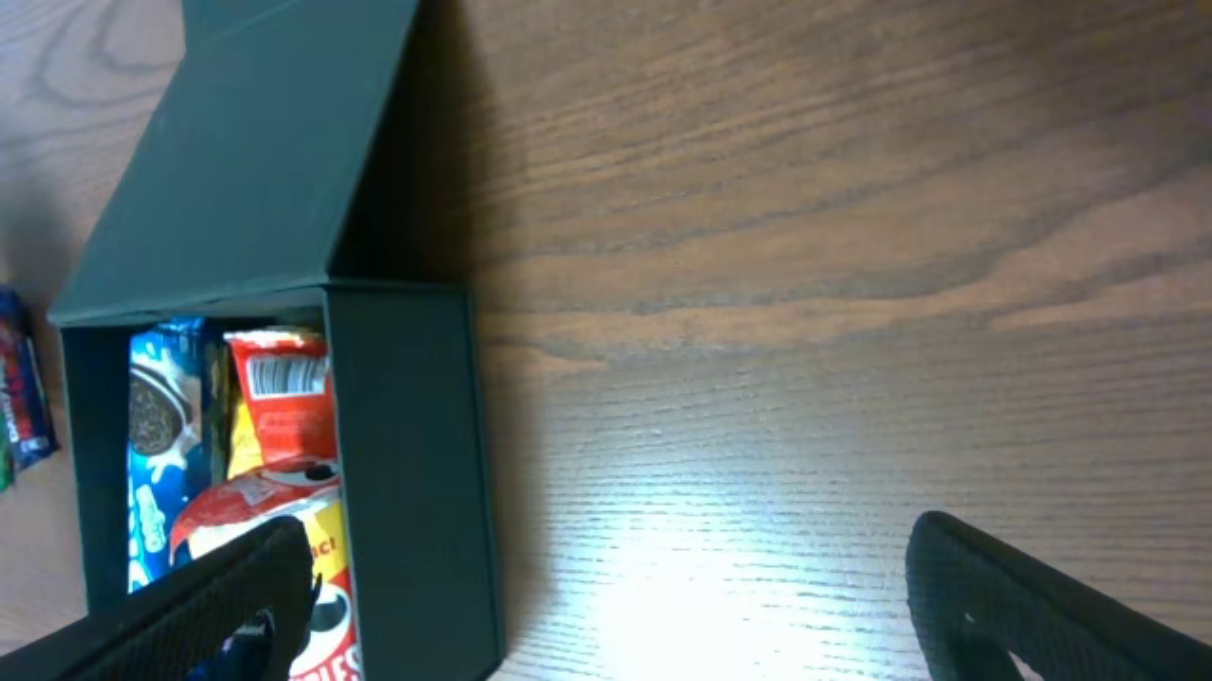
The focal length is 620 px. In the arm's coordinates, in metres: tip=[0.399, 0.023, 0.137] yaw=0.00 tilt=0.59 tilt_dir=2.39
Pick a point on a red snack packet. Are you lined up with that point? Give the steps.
Red snack packet: at (279, 356)
Going straight down, the gripper lands at: (776, 420)
Error right in the image ~ -0.215 m
Error up in the image ~ 0.018 m
Image right, in the arm's axes = (cos(yaw), sin(yaw)) = (cos(0.00), sin(0.00)) = (1.000, 0.000)
Image up, in the arm's axes = (-sin(yaw), cos(yaw)) = (0.000, 1.000)
Move = error right * image right + error up * image up = -0.215 * (1.000, 0.000) + 0.018 * (0.000, 1.000) = (-0.215, 0.018) m
Goal = tip + move = (0.399, 0.023) + (-0.215, 0.018) = (0.184, 0.041) m
Length of the move = sqrt((-0.215)**2 + 0.018**2) = 0.216 m
Lined up (within 0.02 m)? 0.216 >= 0.02, so no
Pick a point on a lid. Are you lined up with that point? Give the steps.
Lid: at (220, 224)
Going straight down, the gripper lands at: (776, 420)
Error right in the image ~ -0.224 m
Error up in the image ~ 0.076 m
Image right, in the arm's axes = (cos(yaw), sin(yaw)) = (cos(0.00), sin(0.00)) = (1.000, 0.000)
Image up, in the arm's axes = (-sin(yaw), cos(yaw)) = (0.000, 1.000)
Move = error right * image right + error up * image up = -0.224 * (1.000, 0.000) + 0.076 * (0.000, 1.000) = (-0.224, 0.076) m
Goal = tip + move = (0.399, 0.023) + (-0.224, 0.076) = (0.175, 0.099) m
Length of the move = sqrt((-0.224)**2 + 0.076**2) = 0.237 m
Lined up (within 0.02 m)? 0.237 >= 0.02, so no
